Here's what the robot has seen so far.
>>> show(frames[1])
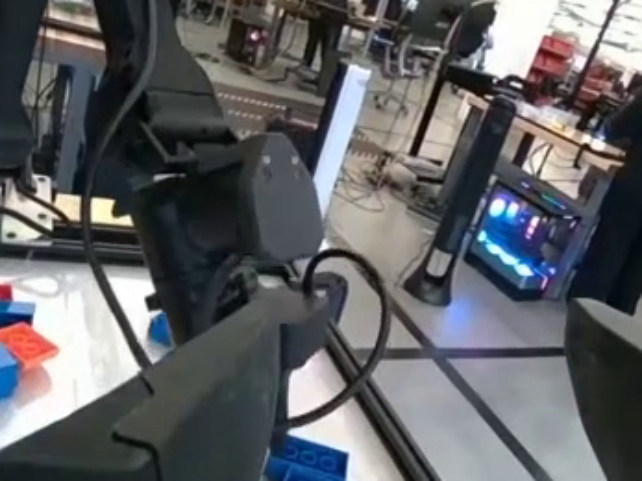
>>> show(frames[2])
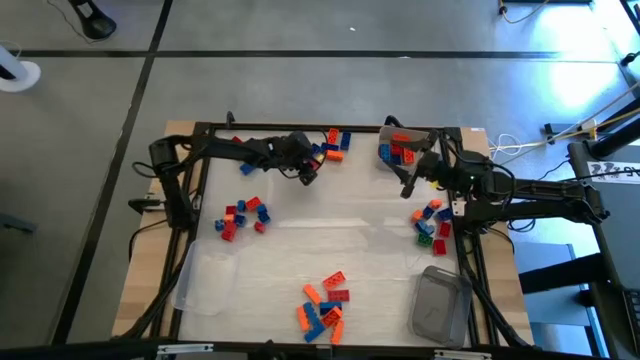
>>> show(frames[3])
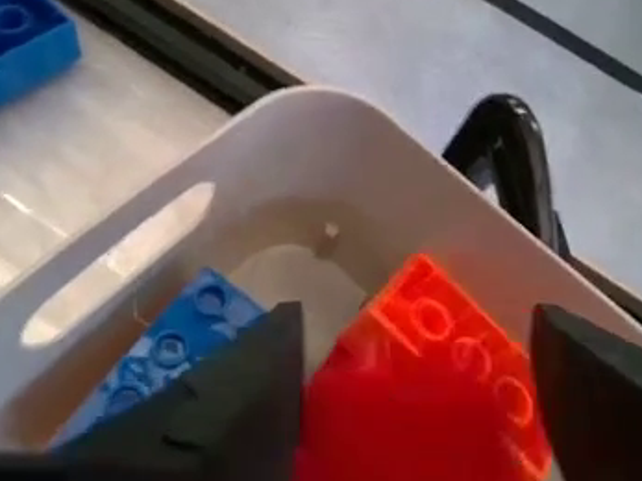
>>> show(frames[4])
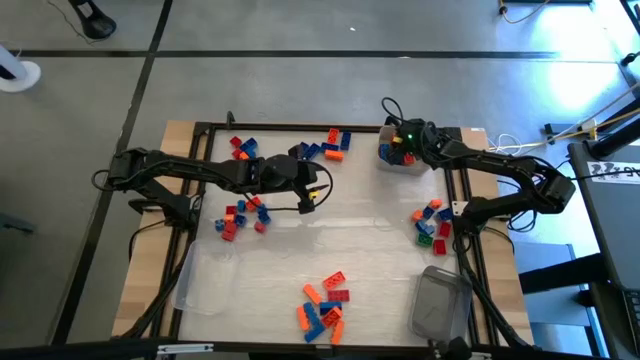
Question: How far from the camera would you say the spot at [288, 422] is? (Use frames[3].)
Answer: Roughly 0.09 meters.

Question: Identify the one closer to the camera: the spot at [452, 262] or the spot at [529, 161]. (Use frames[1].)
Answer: The spot at [452, 262].

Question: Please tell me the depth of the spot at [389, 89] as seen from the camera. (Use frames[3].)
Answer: Roughly 1.39 meters.

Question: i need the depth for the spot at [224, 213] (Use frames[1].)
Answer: Roughly 0.35 meters.

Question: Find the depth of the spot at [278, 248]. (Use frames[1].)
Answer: Roughly 0.34 meters.

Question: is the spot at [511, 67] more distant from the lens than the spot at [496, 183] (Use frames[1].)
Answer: Yes.

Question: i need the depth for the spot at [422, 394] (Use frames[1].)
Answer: Roughly 2.23 meters.

